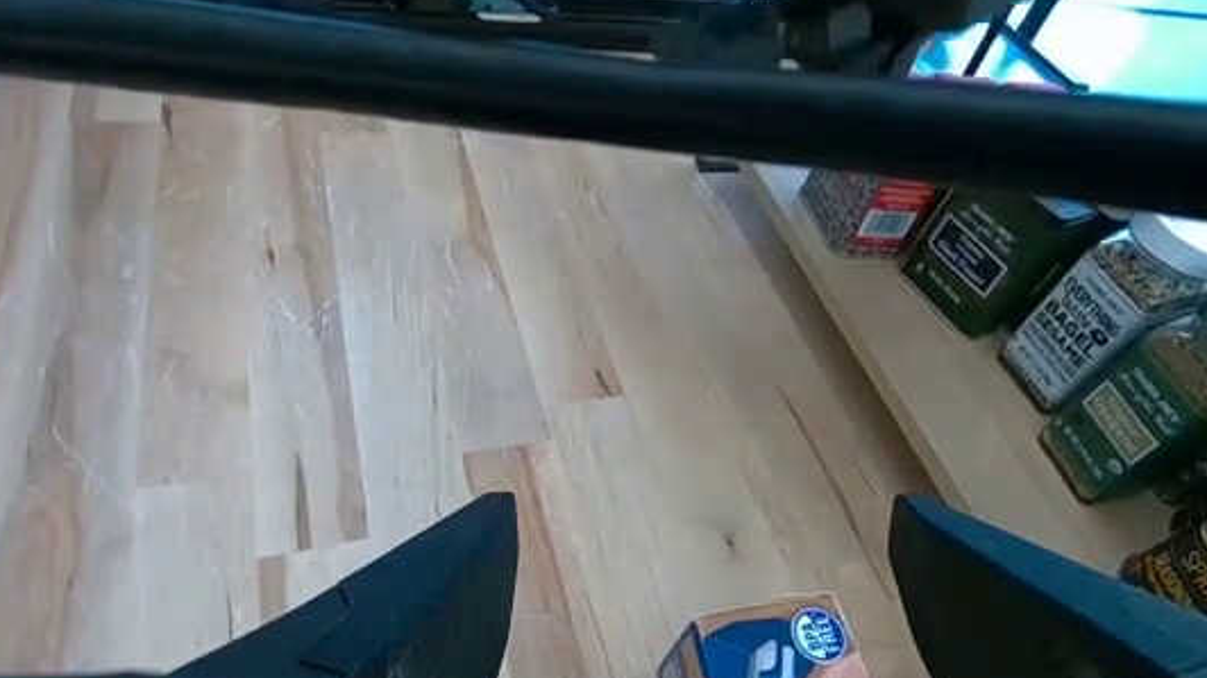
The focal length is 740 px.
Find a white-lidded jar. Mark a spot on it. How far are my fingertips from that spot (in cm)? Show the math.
Where the fingertips would meet: at (710, 523), depth ≈ 10.9 cm
White-lidded jar: at (1142, 277), depth ≈ 31.3 cm
Ahead = object depth − fingertip depth = 31.3 − 10.9 = 20.4 cm
Right of the fingertips ≈ 20.6 cm
Down from the fingertips ≈ -7.1 cm
Total distance = √(ahead² + right² + down²) = √(20.4² + 20.6² + (-7.1)²) = 29.8 cm
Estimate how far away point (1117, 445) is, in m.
0.32
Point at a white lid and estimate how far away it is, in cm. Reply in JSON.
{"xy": [1203, 248], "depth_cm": 29.3}
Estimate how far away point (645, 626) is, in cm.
30.8
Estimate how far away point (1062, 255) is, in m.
0.35
